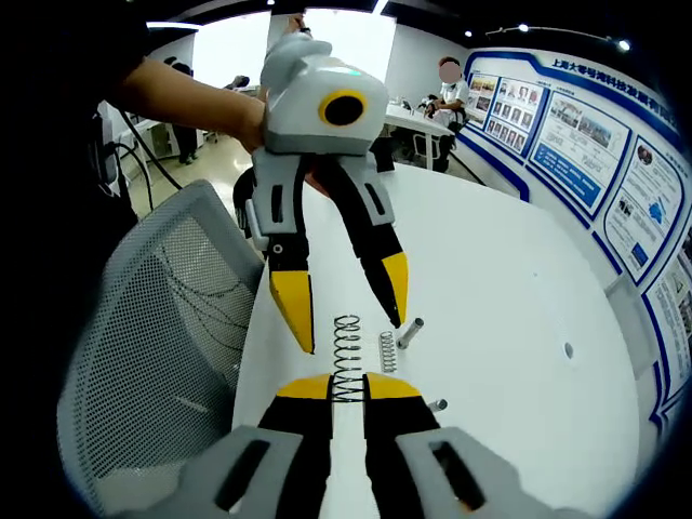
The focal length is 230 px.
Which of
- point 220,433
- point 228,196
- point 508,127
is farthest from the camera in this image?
point 508,127

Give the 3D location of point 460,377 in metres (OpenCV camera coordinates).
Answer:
(0.145, 0.145, 0.249)

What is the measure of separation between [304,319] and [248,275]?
0.770 feet

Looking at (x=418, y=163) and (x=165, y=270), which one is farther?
(x=418, y=163)

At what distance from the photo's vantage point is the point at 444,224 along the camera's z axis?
490mm

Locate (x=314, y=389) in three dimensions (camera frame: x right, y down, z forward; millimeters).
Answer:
(-15, 53, 87)

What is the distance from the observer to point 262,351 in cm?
24.2

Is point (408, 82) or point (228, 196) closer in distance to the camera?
point (228, 196)

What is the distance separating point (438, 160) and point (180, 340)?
2.706 metres

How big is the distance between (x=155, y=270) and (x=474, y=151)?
13.551 feet

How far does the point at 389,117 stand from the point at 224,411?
2.208 metres

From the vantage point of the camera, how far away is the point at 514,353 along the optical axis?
279mm

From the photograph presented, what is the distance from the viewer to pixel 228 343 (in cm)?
26.2

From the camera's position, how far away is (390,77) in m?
3.069

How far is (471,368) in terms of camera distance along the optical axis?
260mm

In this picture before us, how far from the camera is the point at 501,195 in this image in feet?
2.448

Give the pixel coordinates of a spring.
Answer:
(347, 351)

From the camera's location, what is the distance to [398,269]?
14.9 cm
